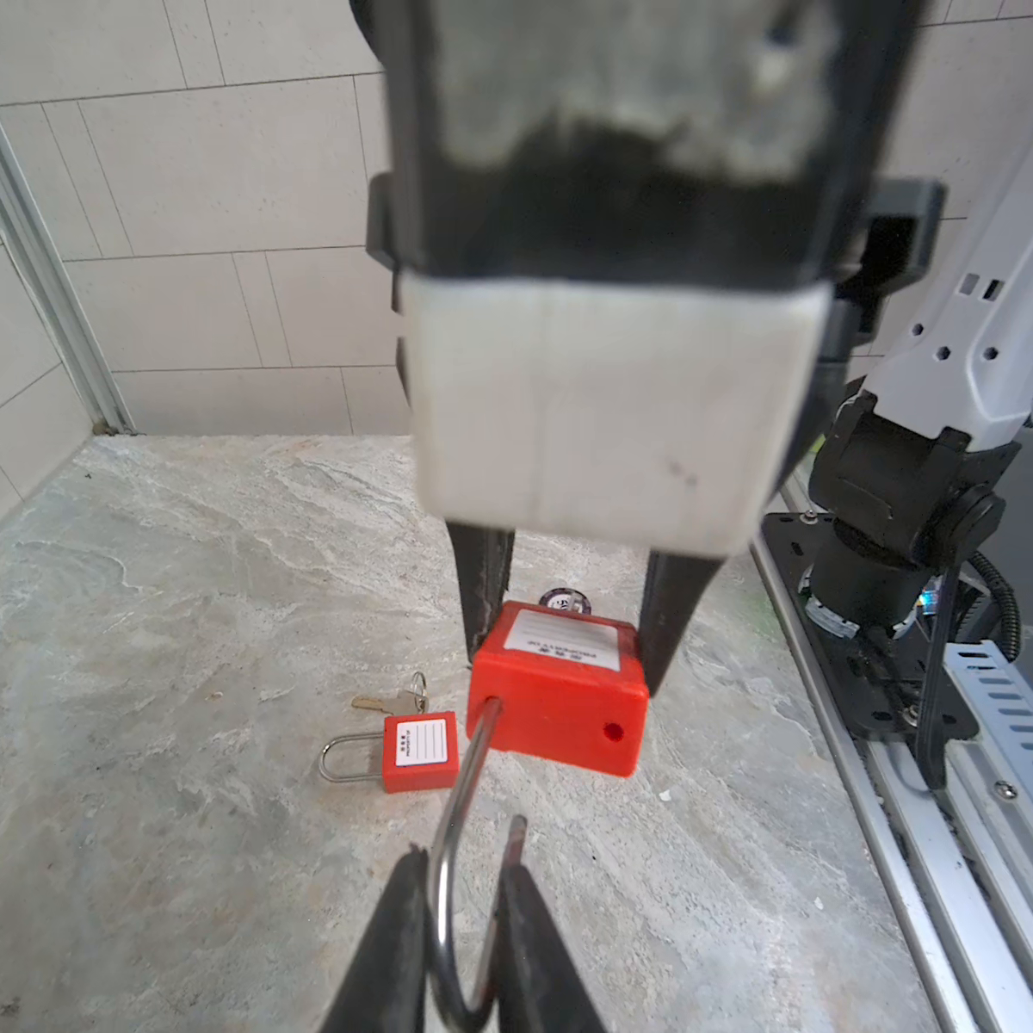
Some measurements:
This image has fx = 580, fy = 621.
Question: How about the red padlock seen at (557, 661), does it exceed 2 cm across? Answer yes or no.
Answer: Yes

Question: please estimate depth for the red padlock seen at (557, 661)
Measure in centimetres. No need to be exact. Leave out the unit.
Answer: 13

